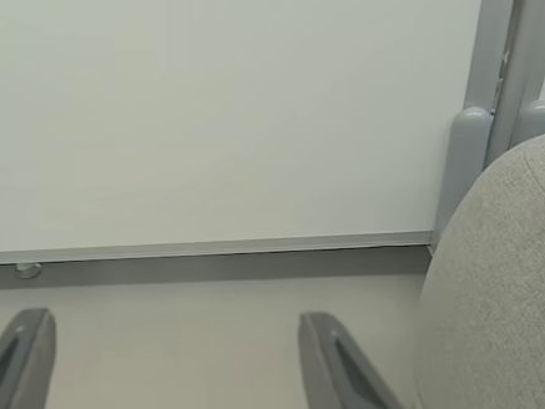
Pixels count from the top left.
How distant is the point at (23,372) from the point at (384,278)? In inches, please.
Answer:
Roughly 30.7in.
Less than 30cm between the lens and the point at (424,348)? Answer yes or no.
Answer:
no
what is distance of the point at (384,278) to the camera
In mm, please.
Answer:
It's 840mm away.
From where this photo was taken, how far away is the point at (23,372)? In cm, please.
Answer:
Maybe 8.6cm.
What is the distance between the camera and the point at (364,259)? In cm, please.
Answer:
87.4cm, roughly.
